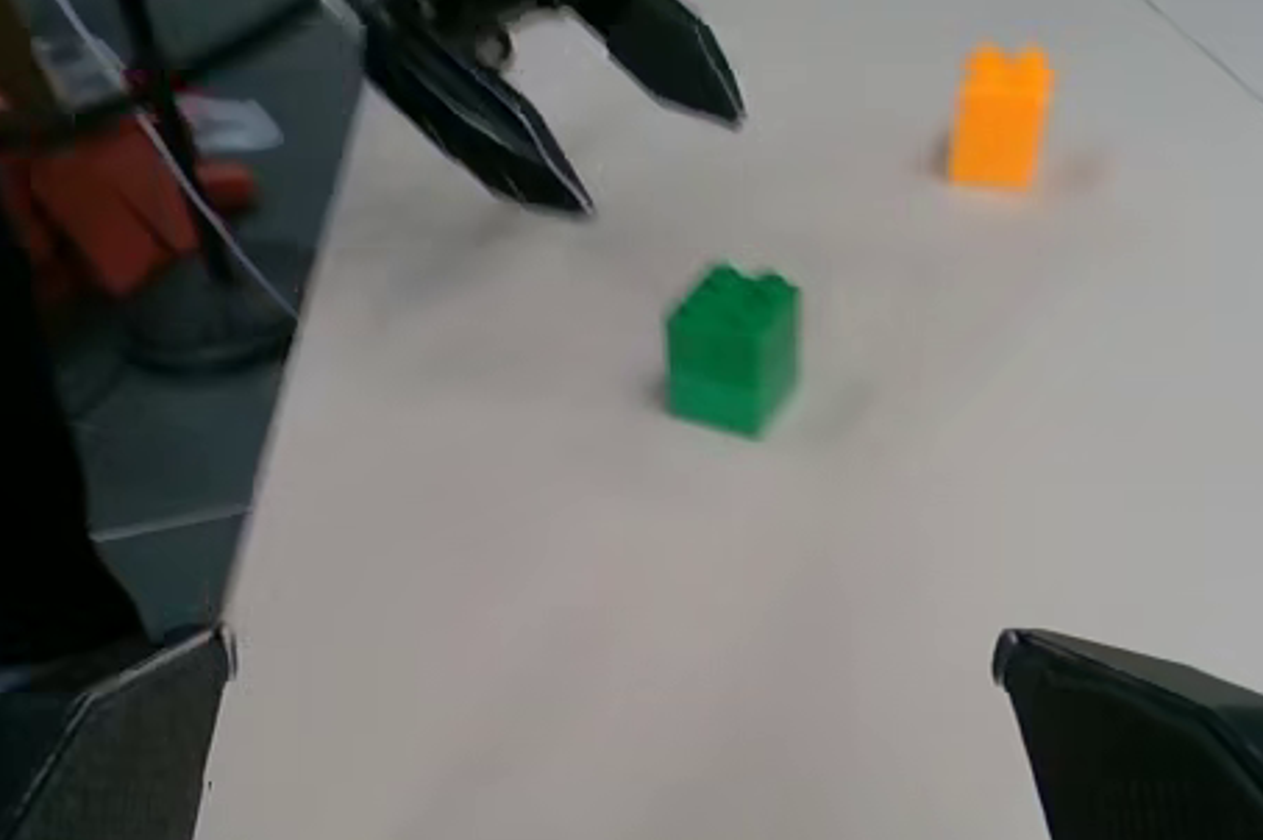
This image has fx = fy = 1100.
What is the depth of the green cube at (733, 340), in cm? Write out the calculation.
True size ≈ 4.8 cm
Endpoints: (733, 268), (733, 429)
Size in pixels = 429 - 268 = 161 px
Depth = focal length * true size / size in pixels = 1100 * 4.8 / 161 = 32.8 cm
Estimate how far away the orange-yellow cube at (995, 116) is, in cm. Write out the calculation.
True size ≈ 3.0 cm
Endpoints: (959, 110), (1041, 125)
Size in pixels = sqrt((1041 - 959)^2 + (125 - 110)^2) = 83 px
Depth = focal length * true size / size in pixels = 1100 * 3.0 / 83 = 39.8 cm
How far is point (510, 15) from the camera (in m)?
0.327
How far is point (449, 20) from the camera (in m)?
0.309
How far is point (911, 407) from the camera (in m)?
0.336
